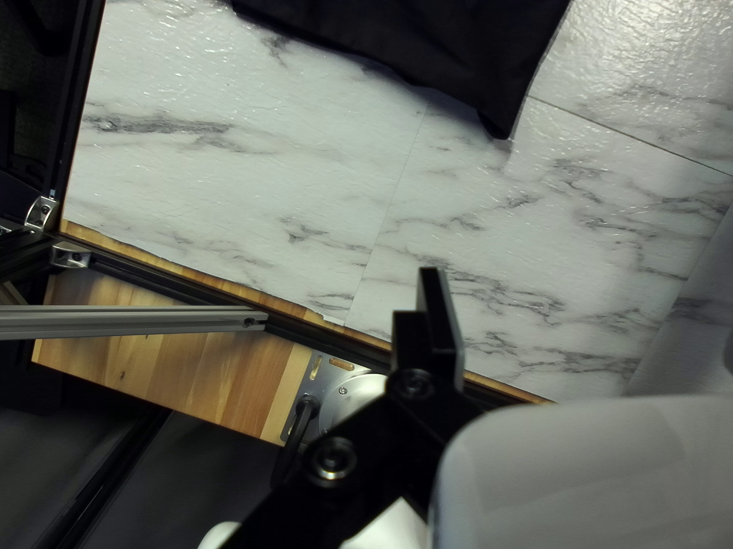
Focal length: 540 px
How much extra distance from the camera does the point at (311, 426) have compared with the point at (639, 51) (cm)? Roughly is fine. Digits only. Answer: 12
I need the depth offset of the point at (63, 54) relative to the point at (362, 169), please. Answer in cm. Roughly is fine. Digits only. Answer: 79
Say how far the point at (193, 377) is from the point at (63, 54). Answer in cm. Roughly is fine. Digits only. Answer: 111
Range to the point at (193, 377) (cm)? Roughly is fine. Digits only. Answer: 60
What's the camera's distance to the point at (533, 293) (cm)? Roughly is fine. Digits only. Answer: 55
